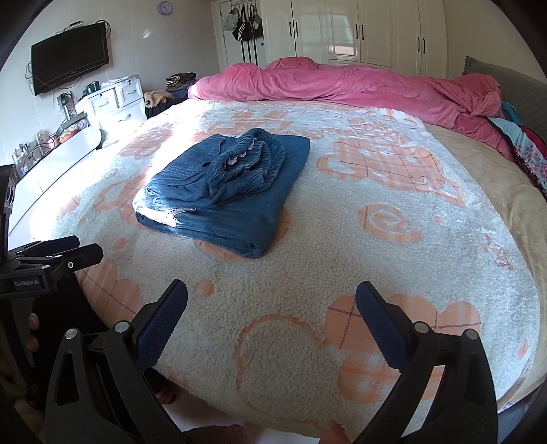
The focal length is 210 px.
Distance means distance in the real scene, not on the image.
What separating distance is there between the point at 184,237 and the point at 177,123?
578 millimetres

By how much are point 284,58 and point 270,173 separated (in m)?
1.59

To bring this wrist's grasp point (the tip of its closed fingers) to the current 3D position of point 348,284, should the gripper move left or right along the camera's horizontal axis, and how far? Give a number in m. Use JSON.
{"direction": "right", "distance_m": 0.059}

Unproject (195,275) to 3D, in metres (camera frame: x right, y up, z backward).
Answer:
(-0.068, -0.046, -0.175)

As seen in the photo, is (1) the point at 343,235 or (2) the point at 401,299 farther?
(1) the point at 343,235

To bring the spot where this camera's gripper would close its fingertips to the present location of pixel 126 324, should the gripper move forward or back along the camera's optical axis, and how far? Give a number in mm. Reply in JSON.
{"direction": "back", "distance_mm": 67}

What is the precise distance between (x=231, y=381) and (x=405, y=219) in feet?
0.75

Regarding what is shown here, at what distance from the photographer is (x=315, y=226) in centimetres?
20.5

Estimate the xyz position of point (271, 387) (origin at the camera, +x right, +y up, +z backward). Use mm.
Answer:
(-1, -109, -109)

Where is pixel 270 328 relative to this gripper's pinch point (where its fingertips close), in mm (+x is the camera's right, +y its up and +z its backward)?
(-2, -38, -9)

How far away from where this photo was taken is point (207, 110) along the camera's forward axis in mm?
666

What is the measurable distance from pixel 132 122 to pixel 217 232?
68.94 inches

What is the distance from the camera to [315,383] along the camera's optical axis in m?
0.11

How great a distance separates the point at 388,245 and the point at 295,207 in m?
0.11

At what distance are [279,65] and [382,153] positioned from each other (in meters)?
1.41

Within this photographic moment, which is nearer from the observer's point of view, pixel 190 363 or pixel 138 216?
pixel 190 363

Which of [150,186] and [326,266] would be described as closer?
[326,266]

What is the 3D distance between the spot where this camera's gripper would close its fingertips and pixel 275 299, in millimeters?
32

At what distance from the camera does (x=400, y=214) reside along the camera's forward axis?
207mm

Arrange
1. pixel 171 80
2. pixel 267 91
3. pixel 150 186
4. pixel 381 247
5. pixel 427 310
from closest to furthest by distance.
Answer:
pixel 427 310 < pixel 381 247 < pixel 150 186 < pixel 267 91 < pixel 171 80

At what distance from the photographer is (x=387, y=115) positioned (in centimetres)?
51.5

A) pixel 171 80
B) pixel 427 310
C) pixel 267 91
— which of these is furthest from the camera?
pixel 171 80

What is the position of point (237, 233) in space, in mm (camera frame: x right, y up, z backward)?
(-29, -7, -179)

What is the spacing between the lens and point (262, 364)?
4.78 inches

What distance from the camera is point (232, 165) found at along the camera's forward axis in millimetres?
221

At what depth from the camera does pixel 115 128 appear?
44.78 inches

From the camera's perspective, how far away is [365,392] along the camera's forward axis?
0.312 ft
